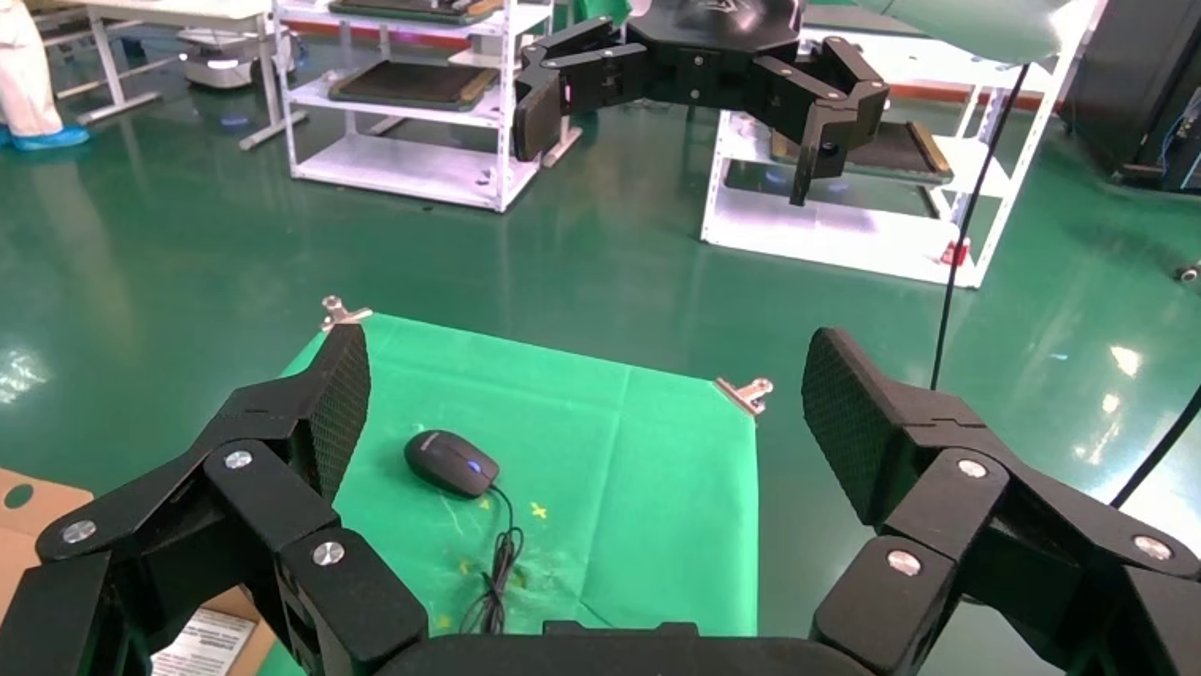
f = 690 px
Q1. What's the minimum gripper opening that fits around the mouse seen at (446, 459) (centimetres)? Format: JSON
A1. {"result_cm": 5.5}

